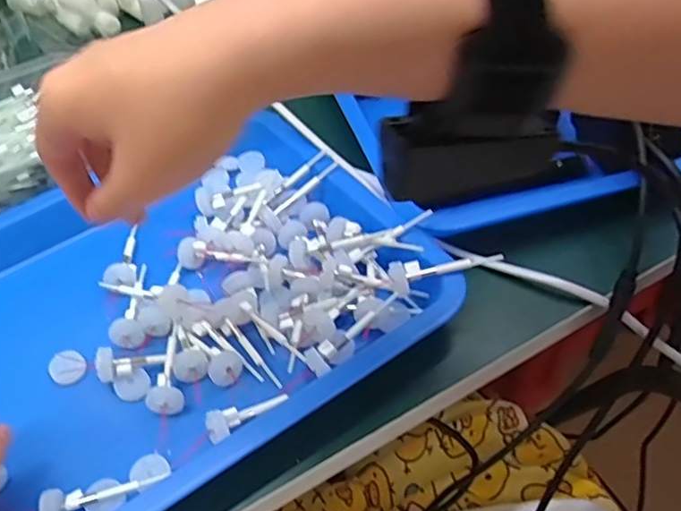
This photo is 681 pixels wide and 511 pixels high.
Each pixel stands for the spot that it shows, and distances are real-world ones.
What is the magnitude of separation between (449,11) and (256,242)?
0.235 metres

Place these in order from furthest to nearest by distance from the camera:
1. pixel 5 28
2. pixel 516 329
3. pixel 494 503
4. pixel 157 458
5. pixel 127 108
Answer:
pixel 5 28
pixel 494 503
pixel 516 329
pixel 157 458
pixel 127 108

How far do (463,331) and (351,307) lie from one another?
87 millimetres

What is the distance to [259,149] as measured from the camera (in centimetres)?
48.8

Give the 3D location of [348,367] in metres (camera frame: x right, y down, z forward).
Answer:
(0.004, 0.068, 0.356)

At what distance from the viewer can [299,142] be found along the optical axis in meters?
0.462

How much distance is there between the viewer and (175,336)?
14.36 inches

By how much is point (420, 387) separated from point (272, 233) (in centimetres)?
14.5

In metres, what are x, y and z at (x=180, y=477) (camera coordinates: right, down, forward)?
(-0.087, 0.120, 0.311)

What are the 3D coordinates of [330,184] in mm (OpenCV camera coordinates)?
(-8, -48, 431)

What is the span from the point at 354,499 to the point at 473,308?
0.762 ft

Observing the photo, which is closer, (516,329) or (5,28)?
(516,329)

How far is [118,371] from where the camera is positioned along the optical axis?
34.5 cm

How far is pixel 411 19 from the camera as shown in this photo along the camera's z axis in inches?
7.67

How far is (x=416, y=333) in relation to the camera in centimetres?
35.5

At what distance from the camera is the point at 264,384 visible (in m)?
0.348

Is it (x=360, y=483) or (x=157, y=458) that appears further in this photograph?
(x=360, y=483)

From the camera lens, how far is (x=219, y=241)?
404 mm

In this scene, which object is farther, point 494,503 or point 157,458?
point 494,503

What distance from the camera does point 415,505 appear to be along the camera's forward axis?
50.2 centimetres

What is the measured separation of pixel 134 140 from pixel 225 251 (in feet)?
0.630

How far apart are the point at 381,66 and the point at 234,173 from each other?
0.291m

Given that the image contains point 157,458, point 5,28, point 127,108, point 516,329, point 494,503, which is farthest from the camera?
point 5,28
